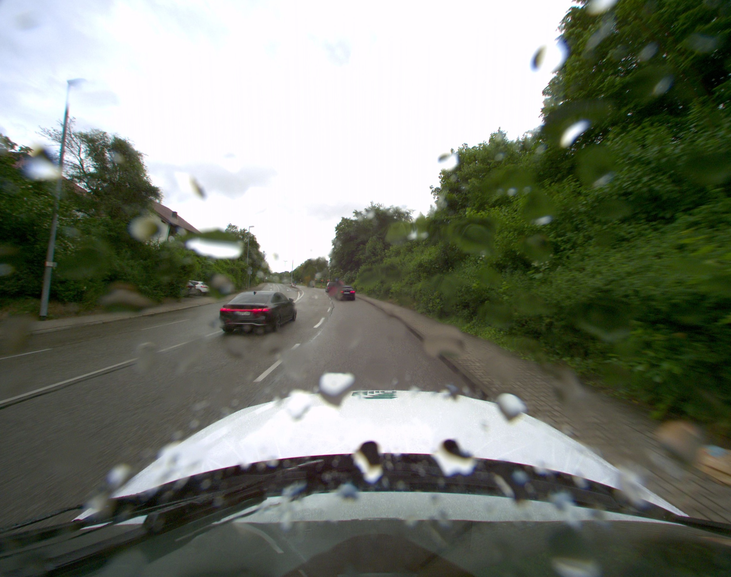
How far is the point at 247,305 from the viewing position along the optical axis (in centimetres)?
813

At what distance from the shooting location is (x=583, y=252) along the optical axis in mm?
5315

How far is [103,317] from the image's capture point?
1289 cm

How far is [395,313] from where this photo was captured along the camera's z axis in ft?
46.0

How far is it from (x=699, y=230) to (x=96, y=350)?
1225cm

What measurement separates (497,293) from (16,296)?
1819 cm

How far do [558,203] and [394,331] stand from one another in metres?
5.86

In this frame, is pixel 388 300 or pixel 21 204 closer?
pixel 21 204

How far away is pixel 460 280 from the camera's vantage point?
31.4ft

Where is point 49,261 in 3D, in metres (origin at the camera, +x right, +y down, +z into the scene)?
(-13.36, -1.05, 11.38)

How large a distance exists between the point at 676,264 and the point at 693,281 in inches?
30.7

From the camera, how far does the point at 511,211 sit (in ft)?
26.9

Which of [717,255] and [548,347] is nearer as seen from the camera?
[717,255]

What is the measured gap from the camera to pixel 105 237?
1673 cm

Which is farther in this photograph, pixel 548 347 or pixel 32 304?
pixel 32 304

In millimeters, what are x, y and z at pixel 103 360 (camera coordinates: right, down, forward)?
(-5776, 1565, 5921)

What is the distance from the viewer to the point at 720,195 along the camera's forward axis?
15.1 ft

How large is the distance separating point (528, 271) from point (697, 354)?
15.8ft

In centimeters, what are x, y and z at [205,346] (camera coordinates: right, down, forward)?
(-458, 163, 759)

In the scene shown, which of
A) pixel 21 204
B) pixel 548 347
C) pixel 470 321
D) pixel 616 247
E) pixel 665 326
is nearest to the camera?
pixel 665 326

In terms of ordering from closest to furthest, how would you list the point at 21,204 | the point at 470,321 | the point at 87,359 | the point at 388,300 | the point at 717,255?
the point at 717,255
the point at 87,359
the point at 470,321
the point at 21,204
the point at 388,300

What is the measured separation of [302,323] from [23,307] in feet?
36.1

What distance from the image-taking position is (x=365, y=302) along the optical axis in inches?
929
